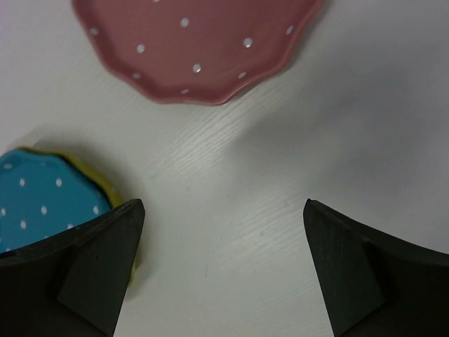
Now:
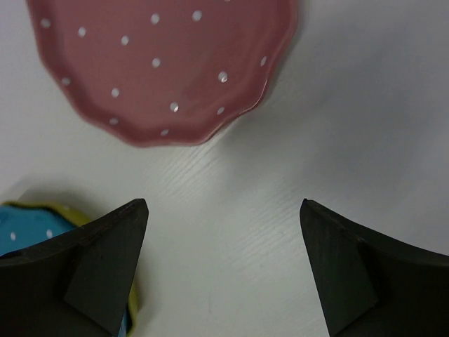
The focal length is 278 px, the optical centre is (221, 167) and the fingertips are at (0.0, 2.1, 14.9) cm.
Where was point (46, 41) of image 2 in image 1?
out of view
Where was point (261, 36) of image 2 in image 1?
[290, 5]
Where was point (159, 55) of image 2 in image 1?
[188, 15]
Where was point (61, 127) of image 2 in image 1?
[83, 78]
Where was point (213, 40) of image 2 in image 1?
[243, 5]
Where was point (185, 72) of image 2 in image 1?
[212, 35]
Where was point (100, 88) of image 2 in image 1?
[127, 43]
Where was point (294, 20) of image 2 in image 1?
out of view
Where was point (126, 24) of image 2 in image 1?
out of view
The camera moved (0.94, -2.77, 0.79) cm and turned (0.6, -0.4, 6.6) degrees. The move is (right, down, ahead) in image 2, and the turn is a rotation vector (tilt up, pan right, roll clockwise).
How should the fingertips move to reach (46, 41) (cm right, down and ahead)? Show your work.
In image 1: out of view, so can't triangulate
Depth ~ 21.9 cm
Right of the camera ~ -14.1 cm
Down from the camera ~ -10.1 cm
From the fingertips = (right, down, depth) - fingertips = (-14.1, -10.1, 21.9) - (0.0, 2.1, 14.9) = (-14.1, -12.2, 7.0) cm
Would closing now pinch that exact spot? no
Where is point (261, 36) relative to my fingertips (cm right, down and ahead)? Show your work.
In image 1: (290, 5)
Lens distortion: small
Without the rotation = (290, 5) rotated by (-0.6, 0.4, -6.6) degrees = (273, 2)
Parallax in y = 2 - 36 = -34 px
Pixels from centre = 2 - 167 = -165 px
Depth = (focal length * move down - pixels from centre * move ahead) / parallax = (278 * (-2.77) - (-165) * 0.79) / (-34) = (-770.06 - (-130.35)) / (-34) = -639.71 / (-34) = 18.8 cm
Right of the camera = (x - centre x) * depth / focal length = (261 - 221) * 18.8 / 278 = 2.7 cm
Down from the camera = (y - centre y) * depth / focal length = (36 - 167) * 18.8 / 278 = -8.9 cm
From the fingertips = (right, down, depth) - fingertips = (2.7, -8.9, 18.8) - (0.0, 2.1, 14.9) = (2.7, -11.0, 3.9) cm
Would closing now pinch that exact spot? no
